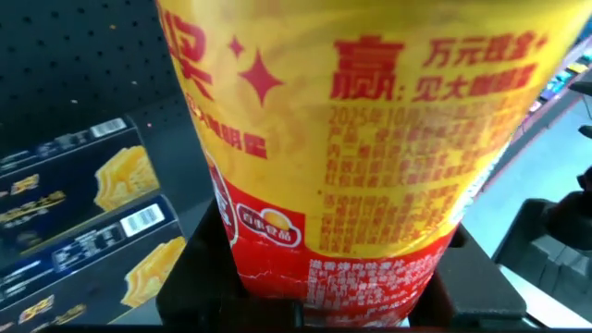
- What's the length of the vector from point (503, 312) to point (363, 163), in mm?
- Point (503, 312) and point (363, 163) sit about 54 mm from each other.
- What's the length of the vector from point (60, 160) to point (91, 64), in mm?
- Point (60, 160) and point (91, 64) sit about 136 mm from each other.
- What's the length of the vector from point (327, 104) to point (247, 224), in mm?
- Point (327, 104) and point (247, 224) sit about 32 mm from each other.
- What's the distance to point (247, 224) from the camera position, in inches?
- The camera sees point (247, 224) at a depth of 2.4 in.
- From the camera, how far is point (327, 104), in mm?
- The camera sees point (327, 104) at a depth of 42 mm.
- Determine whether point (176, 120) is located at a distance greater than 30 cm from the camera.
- Yes.
